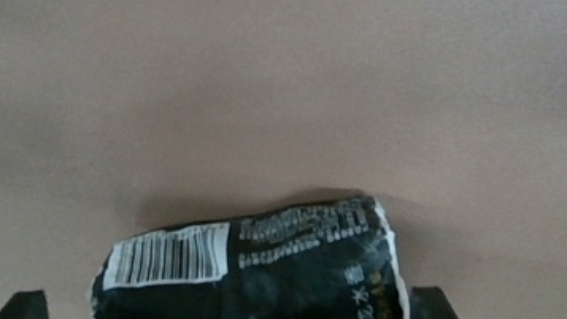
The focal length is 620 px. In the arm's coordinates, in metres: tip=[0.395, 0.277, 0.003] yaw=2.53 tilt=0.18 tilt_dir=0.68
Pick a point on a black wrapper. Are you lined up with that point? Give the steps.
Black wrapper: at (254, 318)
Spot straight below the gripper: (230, 300)
Gap right in the picture ~ 0.009 m
Gap up in the picture ~ 0.015 m (measured parallel to the ground, though from here the point appears below the landing spot)
Picture right, in the arm's axes = (cos(yaw), sin(yaw)) = (cos(2.53), sin(2.53)) = (-0.819, 0.574)
Picture up, in the arm's axes = (-sin(yaw), cos(yaw)) = (-0.574, -0.819)
Move = gap right * picture right + gap up * picture up = 0.009 * (-0.819, 0.574) + 0.015 * (-0.574, -0.819) = (-0.016, -0.007) m
New position = tip + move = (0.395, 0.277) + (-0.016, -0.007) = (0.379, 0.270) m
Length of the move = sqrt((-0.016)**2 + (-0.007)**2) = 0.017 m
Lined up (within 0.02 m)? 0.017 < 0.02, so yes
